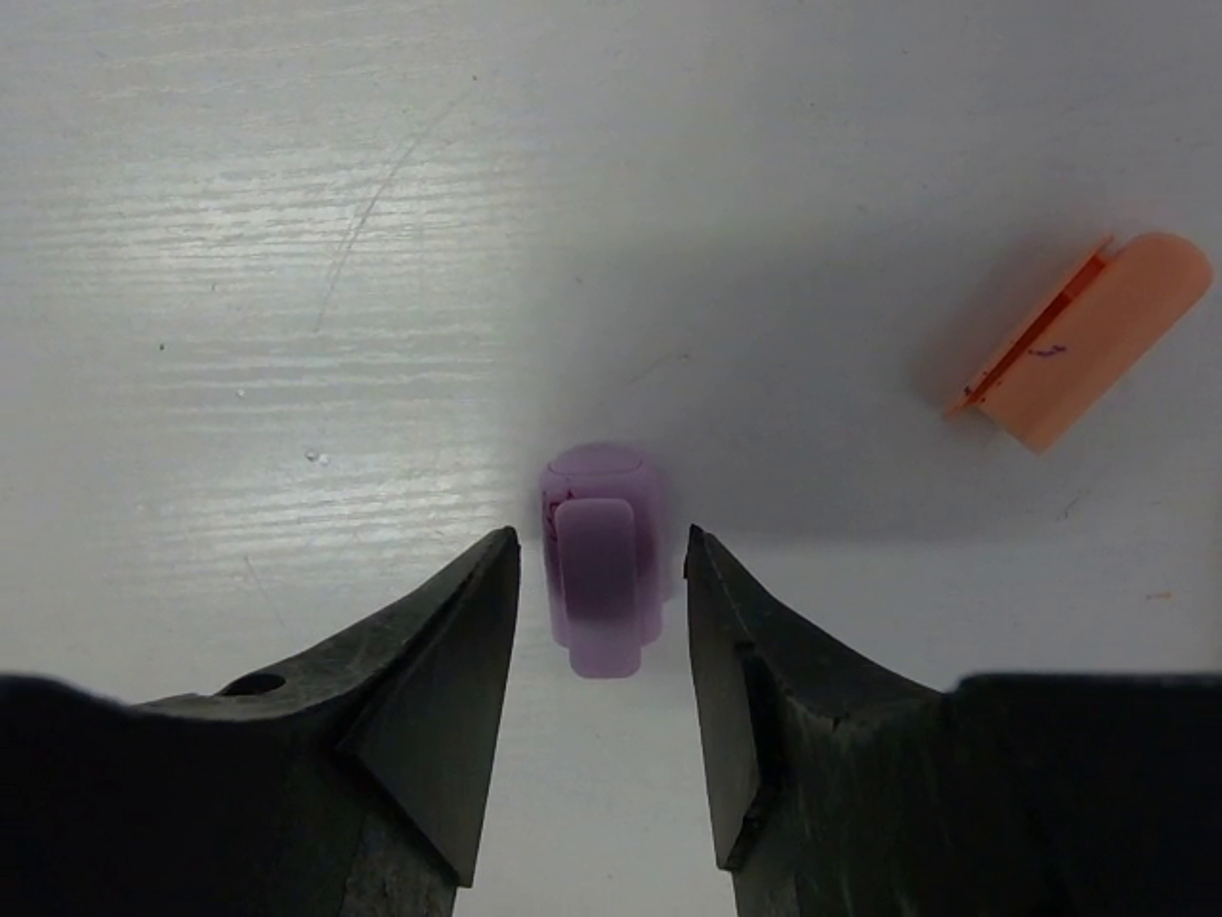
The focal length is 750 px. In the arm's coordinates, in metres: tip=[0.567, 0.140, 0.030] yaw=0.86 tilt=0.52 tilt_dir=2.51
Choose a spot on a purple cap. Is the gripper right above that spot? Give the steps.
Purple cap: at (606, 575)
Spot straight below the gripper: (599, 548)
Gap right in the image ≈ 0.002 m
Gap up in the image ≈ -0.001 m
Image right, in the arm's axes = (cos(yaw), sin(yaw)) = (cos(0.86), sin(0.86)) = (0.652, 0.758)
Image up, in the arm's axes = (-sin(yaw), cos(yaw)) = (-0.758, 0.652)
Move = gap right × image right + gap up × image up = 0.002 × (0.652, 0.758) + (-0.001) × (-0.758, 0.652) = (0.002, 0.001) m
New position = tip + move = (0.567, 0.140) + (0.002, 0.001) = (0.569, 0.141) m
Distance to move = √(0.002² + 0.001²) = 0.002 m
Lined up (within 0.02 m)? 0.002 < 0.02, so yes
